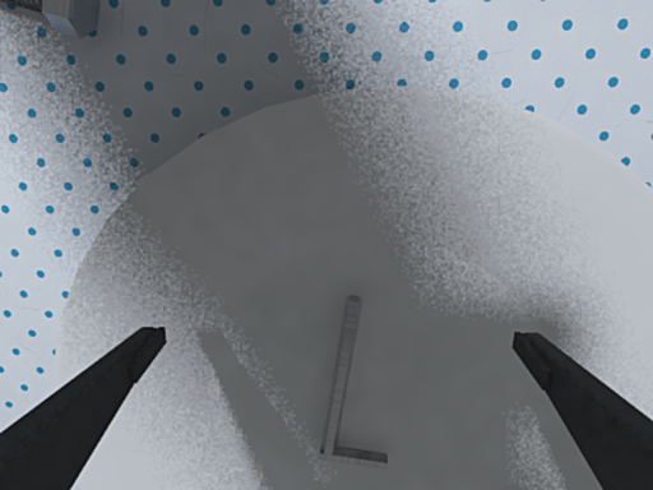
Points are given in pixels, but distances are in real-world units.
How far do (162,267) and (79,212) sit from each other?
42 millimetres

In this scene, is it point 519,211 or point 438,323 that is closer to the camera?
point 519,211

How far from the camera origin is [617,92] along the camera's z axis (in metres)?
0.146

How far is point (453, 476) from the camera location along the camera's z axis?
0.187m

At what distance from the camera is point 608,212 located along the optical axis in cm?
13.7

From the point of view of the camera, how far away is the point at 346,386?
0.172 meters

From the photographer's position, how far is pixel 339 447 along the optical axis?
0.184 meters

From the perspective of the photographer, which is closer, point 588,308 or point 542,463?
point 588,308

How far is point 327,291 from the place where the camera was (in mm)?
166

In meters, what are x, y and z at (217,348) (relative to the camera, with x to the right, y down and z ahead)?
(-0.043, 0.041, 0.174)

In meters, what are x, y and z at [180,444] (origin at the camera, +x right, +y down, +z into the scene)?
(-0.061, 0.083, 0.182)

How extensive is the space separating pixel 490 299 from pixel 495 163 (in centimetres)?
5.4

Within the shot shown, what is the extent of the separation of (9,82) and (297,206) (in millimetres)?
110

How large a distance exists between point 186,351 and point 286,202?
0.073m

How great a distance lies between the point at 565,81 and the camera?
14.5 cm

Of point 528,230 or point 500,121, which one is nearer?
point 500,121

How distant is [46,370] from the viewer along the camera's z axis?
185 mm

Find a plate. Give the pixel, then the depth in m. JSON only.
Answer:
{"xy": [426, 267], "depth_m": 0.161}

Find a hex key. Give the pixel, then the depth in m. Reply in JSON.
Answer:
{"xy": [339, 396], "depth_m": 0.172}
